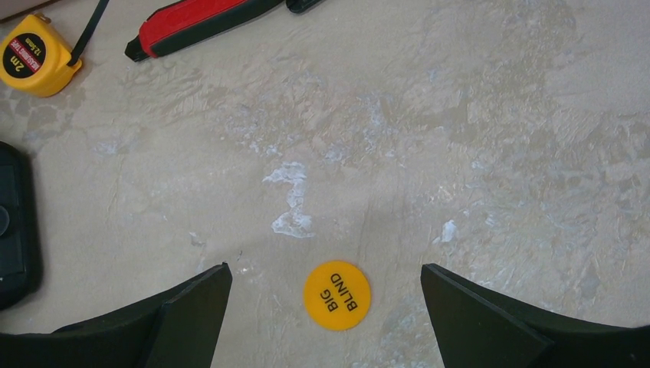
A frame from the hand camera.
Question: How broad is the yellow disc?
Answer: approximately 4.8 centimetres

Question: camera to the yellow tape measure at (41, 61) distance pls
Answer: approximately 27.0 centimetres

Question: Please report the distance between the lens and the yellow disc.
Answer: approximately 24.1 centimetres

